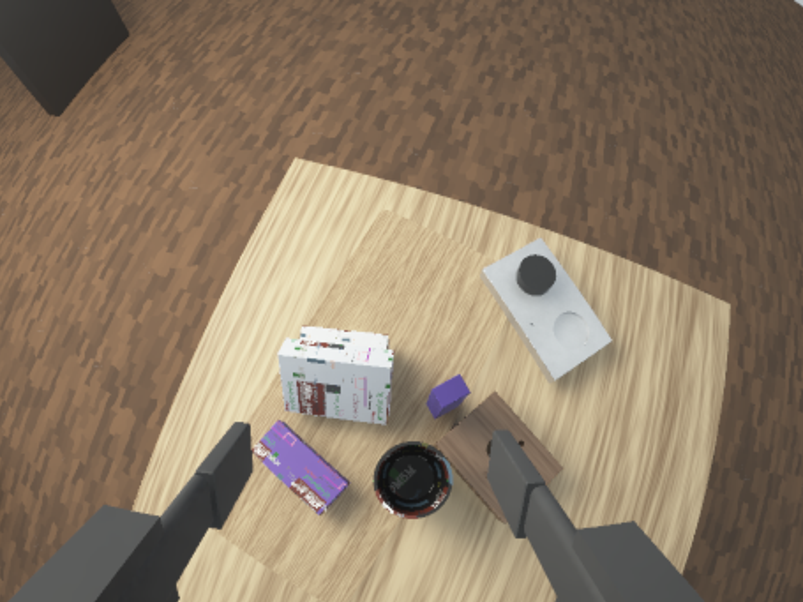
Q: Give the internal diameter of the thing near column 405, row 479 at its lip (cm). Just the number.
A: 7.0
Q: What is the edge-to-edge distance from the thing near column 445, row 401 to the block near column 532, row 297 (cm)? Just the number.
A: 11.3
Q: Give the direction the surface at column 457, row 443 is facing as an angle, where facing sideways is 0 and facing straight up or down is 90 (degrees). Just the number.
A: 90
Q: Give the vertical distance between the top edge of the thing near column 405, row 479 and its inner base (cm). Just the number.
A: 8.2
